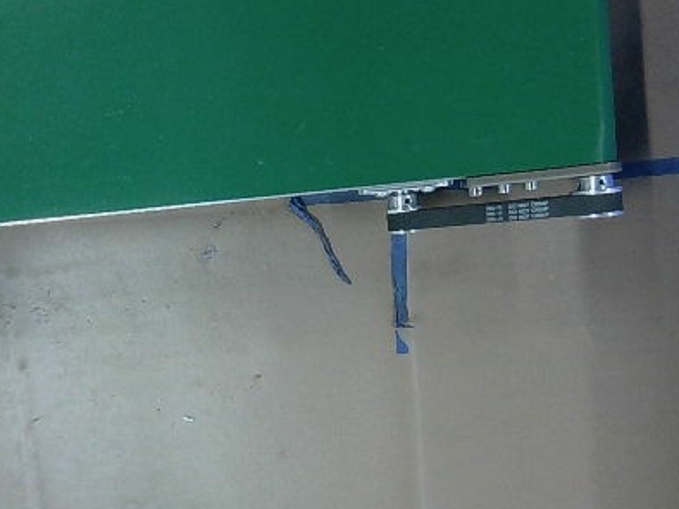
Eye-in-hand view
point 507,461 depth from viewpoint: 50.2 centimetres.
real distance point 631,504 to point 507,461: 8.2 centimetres.
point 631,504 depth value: 50.2 centimetres.
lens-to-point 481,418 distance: 50.0 centimetres.
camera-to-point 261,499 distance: 50.9 centimetres.
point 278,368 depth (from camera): 50.1 centimetres.
